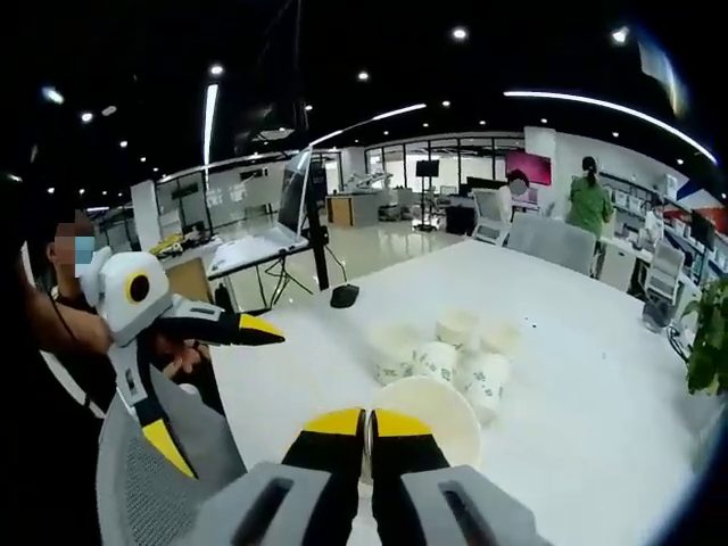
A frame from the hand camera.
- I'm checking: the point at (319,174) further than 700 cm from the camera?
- No.
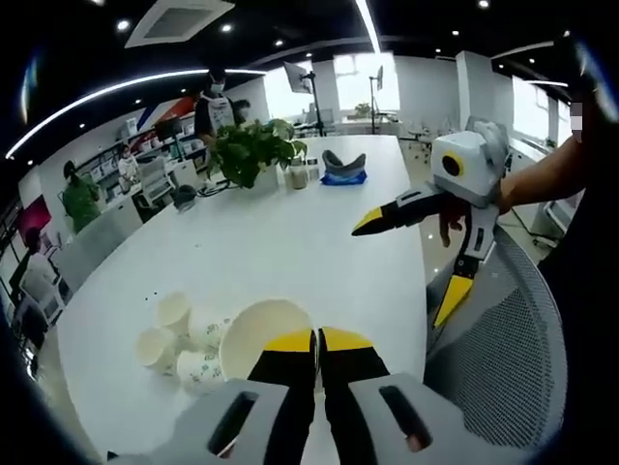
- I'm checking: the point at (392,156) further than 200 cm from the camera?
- No.
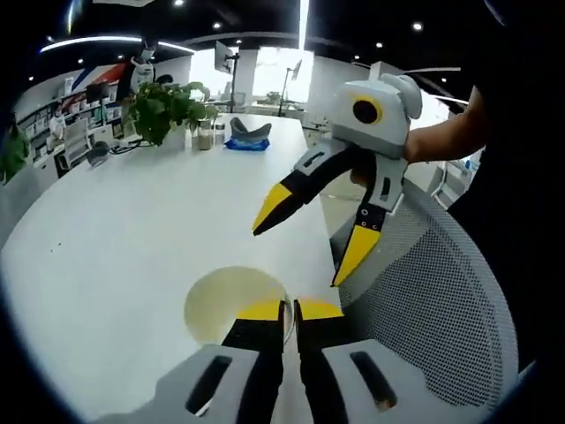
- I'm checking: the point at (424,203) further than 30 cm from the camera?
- No.
